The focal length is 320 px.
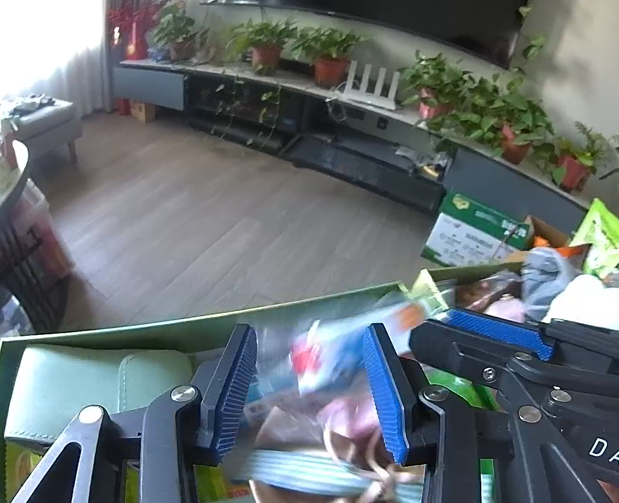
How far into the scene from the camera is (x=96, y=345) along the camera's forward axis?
0.488 ft

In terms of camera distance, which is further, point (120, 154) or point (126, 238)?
point (120, 154)

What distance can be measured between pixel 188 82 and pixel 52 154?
35.85 inches

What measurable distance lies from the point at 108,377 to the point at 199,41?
1.897 metres

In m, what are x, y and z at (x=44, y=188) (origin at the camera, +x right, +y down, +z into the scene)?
(-1.274, -0.296, 1.152)

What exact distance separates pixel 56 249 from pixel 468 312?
101.6 cm

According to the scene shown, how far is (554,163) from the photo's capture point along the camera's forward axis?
1.012 meters

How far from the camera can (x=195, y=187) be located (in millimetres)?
1317

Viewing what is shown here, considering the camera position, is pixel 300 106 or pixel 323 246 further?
pixel 300 106

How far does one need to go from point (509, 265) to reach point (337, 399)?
19.9cm

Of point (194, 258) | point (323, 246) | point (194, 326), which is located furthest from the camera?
point (323, 246)

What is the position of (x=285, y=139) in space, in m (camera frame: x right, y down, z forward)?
(-0.115, -0.535, 1.479)

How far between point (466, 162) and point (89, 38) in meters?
2.395

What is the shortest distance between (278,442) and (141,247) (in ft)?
3.397

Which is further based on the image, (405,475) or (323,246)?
(323,246)

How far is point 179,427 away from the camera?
0.066m

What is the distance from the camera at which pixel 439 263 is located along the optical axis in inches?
46.34

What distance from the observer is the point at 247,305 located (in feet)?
3.029

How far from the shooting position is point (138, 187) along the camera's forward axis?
1275 mm

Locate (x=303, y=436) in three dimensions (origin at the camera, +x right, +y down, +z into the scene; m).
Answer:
(-0.003, 0.099, 0.155)

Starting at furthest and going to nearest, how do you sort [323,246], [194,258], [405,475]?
[323,246], [194,258], [405,475]

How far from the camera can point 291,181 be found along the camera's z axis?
4.739 feet

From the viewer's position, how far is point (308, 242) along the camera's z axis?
1.163 m
